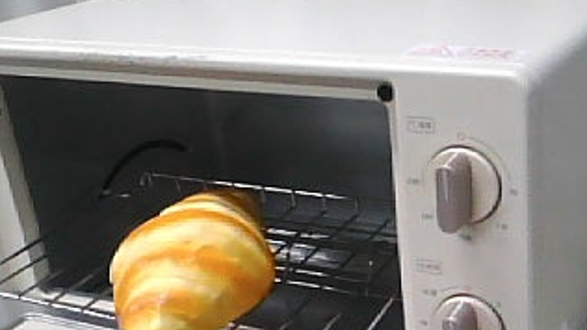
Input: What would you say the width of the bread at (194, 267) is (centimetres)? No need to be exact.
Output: 8 centimetres
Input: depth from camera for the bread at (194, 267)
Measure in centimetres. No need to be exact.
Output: 44 centimetres
